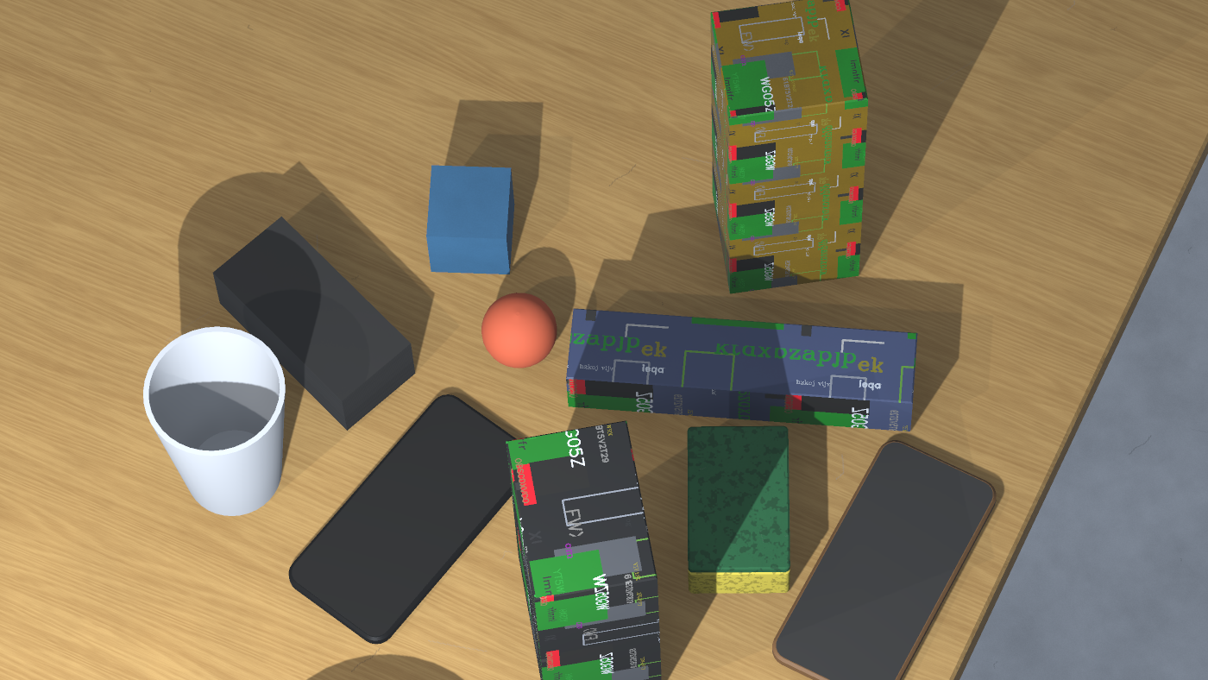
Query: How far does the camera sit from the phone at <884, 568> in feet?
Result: 8.4 ft
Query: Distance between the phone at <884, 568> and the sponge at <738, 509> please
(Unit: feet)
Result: 0.3 ft
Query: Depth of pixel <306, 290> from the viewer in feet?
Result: 8.6 ft
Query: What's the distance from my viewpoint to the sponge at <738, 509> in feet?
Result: 8.4 ft
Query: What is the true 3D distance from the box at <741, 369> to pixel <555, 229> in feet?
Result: 0.5 ft
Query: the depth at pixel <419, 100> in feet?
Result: 8.9 ft
